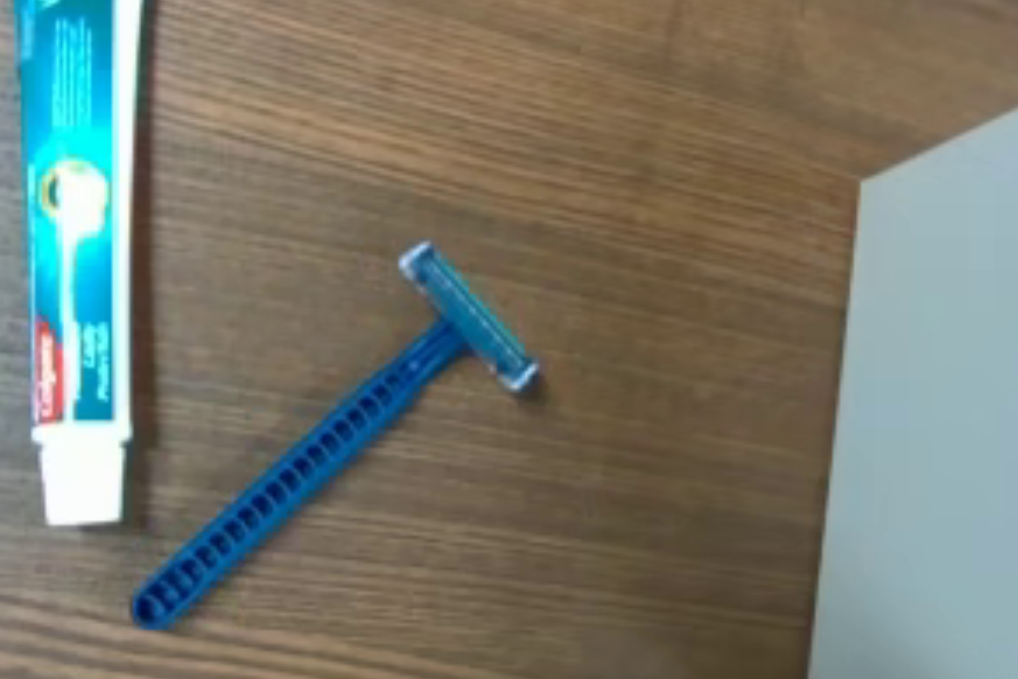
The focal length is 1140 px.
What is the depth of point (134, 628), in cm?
27.1
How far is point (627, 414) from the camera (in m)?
0.312
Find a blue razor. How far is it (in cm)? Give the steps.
Location: (467, 330)
Edge pixels: (133, 620), (482, 306)
Apparent size = sqrt((482 - 133)**2 + (620 - 306)**2) = 469 px
Physical size ~ 11.1 cm
Distance from the camera = focal length * physical size / apparent size = 1140 * 11.1 / 469 = 27.0 cm
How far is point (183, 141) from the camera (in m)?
0.285
